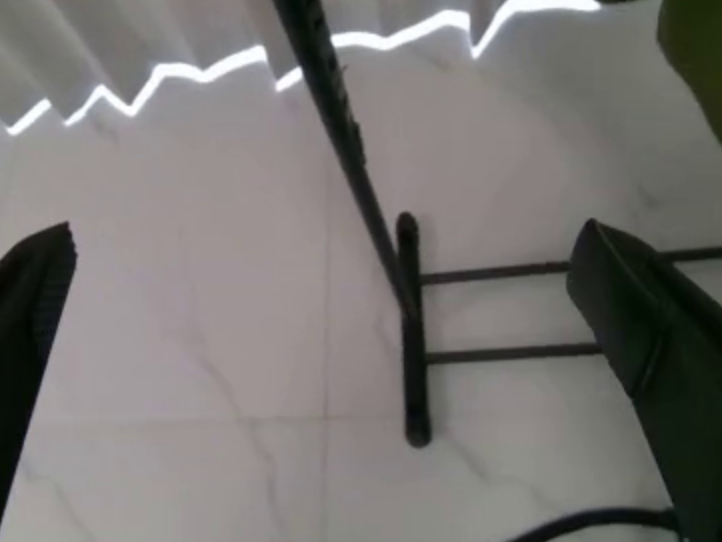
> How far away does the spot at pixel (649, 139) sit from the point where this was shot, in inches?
I'd estimate 47.9in.
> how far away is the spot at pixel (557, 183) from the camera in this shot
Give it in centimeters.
121.1cm from the camera.
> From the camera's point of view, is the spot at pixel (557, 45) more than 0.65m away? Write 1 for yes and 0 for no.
1
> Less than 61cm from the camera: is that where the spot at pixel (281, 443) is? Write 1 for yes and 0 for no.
0
